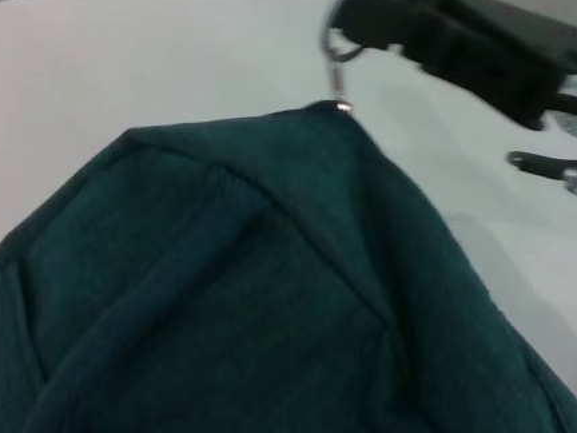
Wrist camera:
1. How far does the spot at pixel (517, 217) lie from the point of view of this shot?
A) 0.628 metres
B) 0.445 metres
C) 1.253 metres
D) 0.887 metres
A)
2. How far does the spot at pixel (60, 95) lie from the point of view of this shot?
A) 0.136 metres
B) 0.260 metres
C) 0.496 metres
C)
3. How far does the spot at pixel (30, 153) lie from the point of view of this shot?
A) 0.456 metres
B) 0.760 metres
A)
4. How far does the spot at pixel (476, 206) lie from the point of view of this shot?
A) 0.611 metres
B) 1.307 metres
A)
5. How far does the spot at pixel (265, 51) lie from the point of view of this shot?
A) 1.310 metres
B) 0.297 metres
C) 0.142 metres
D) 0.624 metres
D)
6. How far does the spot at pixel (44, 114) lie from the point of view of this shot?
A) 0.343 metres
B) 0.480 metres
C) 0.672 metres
B)
